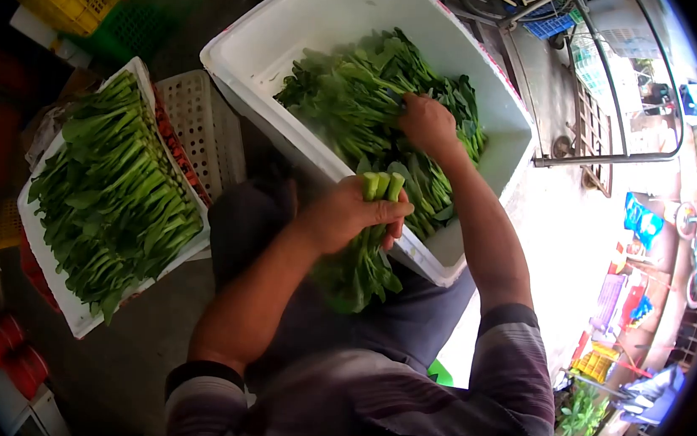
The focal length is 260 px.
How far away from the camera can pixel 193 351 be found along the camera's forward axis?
27.9cm

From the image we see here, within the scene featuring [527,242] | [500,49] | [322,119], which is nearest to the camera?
[322,119]

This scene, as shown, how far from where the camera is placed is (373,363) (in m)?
0.351

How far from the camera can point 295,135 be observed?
0.334 meters

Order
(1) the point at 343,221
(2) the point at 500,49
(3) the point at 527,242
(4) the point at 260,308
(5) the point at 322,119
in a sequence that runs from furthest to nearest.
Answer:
(3) the point at 527,242
(2) the point at 500,49
(5) the point at 322,119
(4) the point at 260,308
(1) the point at 343,221

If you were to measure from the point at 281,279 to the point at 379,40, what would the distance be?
1.833 feet

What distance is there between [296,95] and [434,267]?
0.433 m

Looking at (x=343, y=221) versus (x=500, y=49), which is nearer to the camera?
(x=343, y=221)

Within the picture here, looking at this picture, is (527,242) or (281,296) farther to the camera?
(527,242)

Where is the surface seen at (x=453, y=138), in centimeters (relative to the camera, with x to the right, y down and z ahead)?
(16.1, -11.7, 35.6)

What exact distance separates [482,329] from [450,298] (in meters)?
0.202

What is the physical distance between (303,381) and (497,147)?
26.69 inches

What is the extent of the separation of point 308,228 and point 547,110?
1.651 meters

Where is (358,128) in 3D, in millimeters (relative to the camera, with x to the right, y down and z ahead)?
(23, -181, 501)

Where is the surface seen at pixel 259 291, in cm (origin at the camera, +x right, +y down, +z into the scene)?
(-11.0, 9.2, 29.9)

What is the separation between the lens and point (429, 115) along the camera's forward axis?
36.2cm

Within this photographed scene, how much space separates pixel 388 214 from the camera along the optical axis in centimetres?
27.7

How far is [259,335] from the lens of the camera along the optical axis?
317 mm

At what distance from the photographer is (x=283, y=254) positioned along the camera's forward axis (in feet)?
0.963

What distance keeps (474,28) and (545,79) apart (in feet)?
2.861

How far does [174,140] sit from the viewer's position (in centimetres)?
37.4

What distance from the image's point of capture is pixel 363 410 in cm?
21.3
